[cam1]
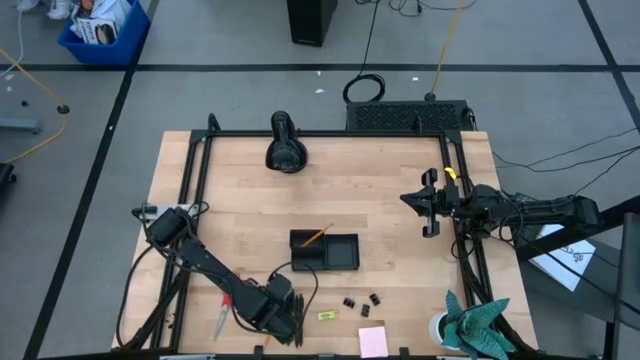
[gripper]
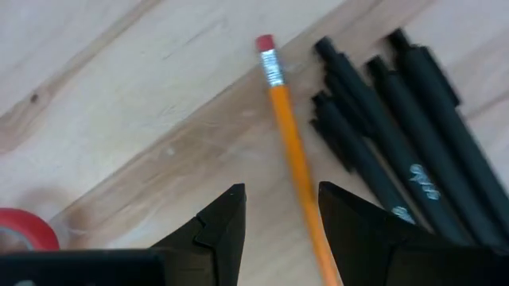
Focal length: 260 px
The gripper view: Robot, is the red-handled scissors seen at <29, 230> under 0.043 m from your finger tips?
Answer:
no
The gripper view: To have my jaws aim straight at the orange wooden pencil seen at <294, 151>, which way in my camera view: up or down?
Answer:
up
